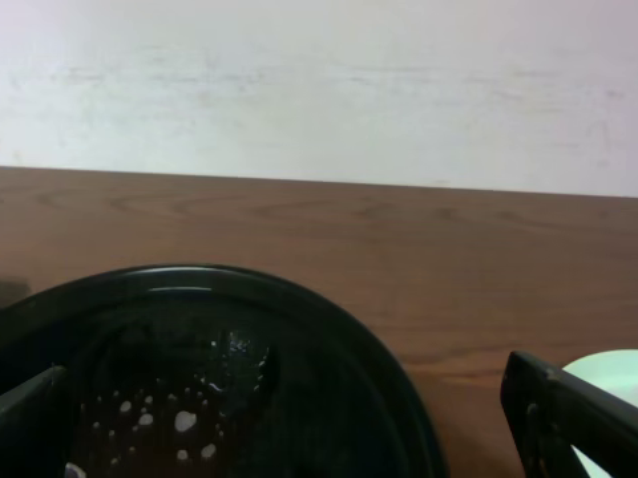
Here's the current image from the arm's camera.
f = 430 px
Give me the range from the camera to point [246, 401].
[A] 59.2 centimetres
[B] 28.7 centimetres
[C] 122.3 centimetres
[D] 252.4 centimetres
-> B
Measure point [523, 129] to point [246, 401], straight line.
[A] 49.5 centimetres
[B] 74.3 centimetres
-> A
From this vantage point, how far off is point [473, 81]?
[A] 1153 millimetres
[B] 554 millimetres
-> B
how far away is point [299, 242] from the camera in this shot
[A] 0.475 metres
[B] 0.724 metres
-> A
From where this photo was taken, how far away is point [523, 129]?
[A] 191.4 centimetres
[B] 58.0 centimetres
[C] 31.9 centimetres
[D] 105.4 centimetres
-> B
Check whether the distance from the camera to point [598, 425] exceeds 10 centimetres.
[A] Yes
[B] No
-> B
